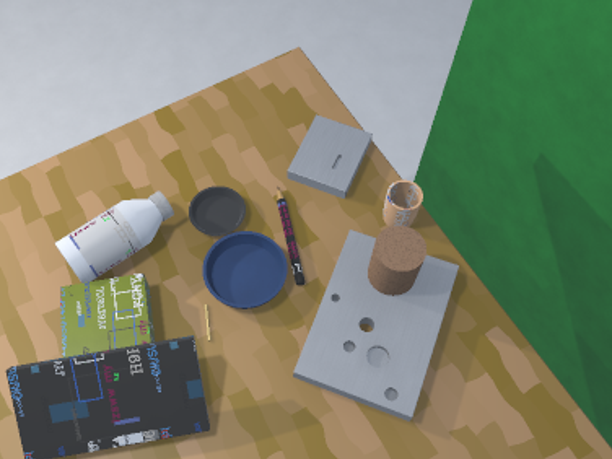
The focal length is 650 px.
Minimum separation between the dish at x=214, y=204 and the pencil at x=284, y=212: 3.6 centimetres
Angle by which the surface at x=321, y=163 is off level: 0°
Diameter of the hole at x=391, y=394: 1.3 centimetres
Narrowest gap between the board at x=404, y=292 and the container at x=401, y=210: 2.5 centimetres
